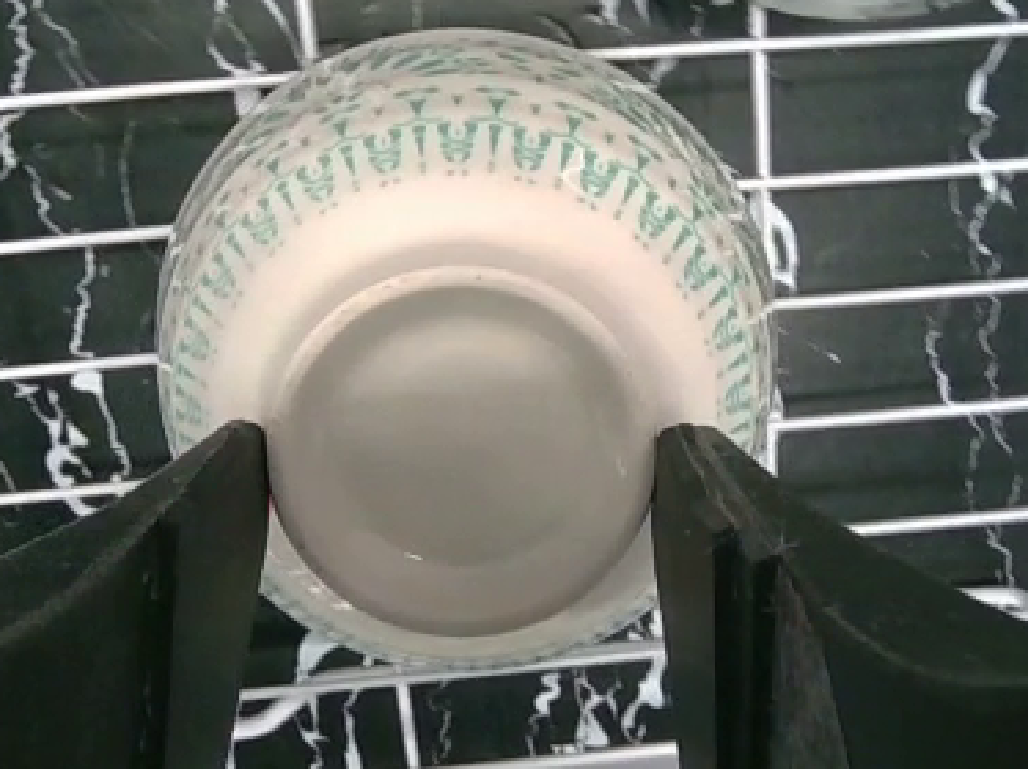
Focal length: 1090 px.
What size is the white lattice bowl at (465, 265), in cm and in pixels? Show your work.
Actual span ≈ 9.4 cm
Edge pixels: (464, 31), (464, 663)
Span in the image = 663 - 31 = 632 px
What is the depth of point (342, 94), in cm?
15.5
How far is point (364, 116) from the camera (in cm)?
15.1
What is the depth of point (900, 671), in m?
0.061
